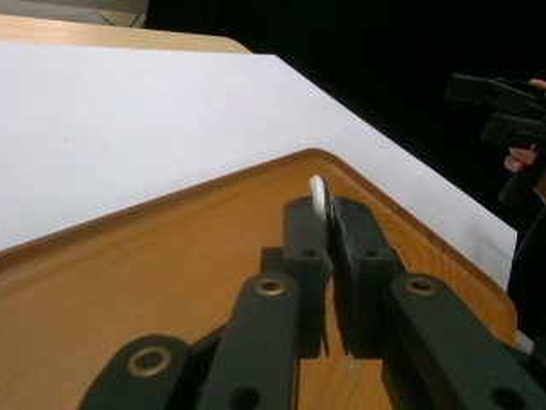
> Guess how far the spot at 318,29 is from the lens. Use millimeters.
approximately 1277 mm
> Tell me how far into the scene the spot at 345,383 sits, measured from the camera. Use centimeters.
approximately 21.9 cm
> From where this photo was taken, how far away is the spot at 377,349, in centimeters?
approximately 7.0 cm
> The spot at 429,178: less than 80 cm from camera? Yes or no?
yes
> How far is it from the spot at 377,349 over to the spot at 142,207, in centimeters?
approximately 20.8 cm
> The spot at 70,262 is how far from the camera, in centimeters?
approximately 20.7 cm
